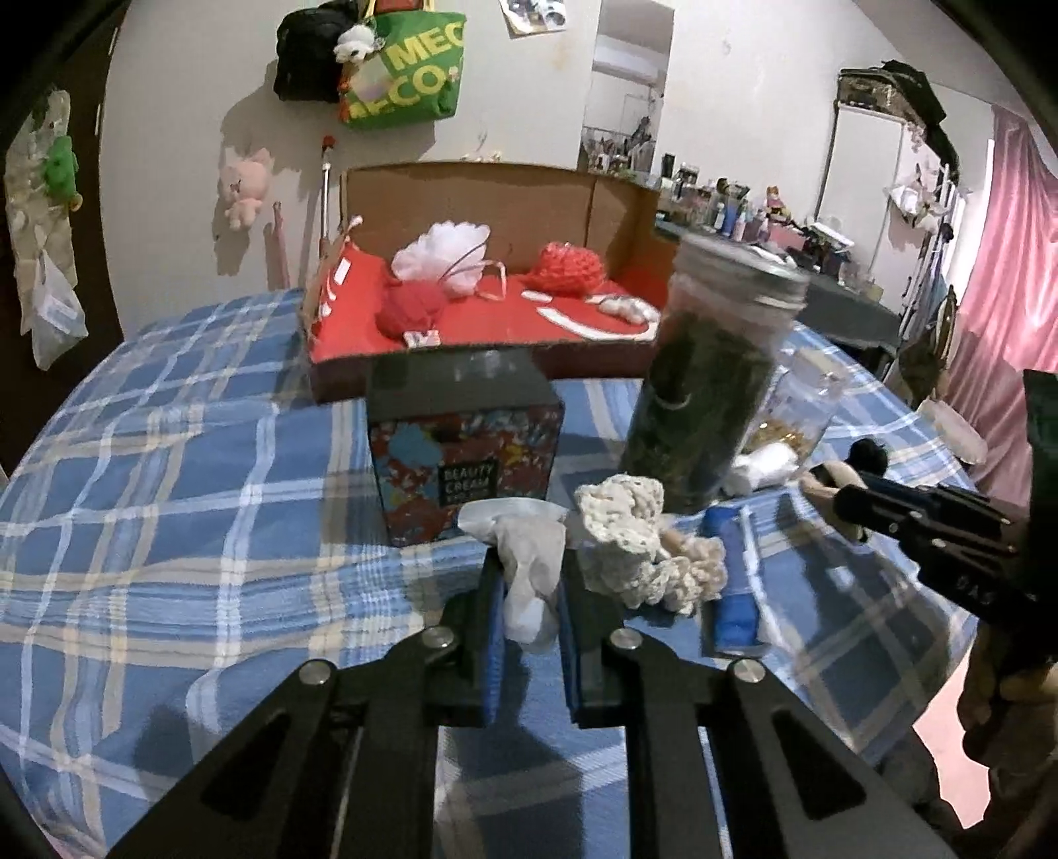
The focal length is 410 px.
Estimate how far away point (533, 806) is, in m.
0.092
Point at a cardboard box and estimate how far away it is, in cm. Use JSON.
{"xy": [530, 207], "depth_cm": 40.2}
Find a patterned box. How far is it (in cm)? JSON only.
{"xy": [461, 425], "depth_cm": 13.3}
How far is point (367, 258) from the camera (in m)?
0.371
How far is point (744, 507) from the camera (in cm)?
18.2
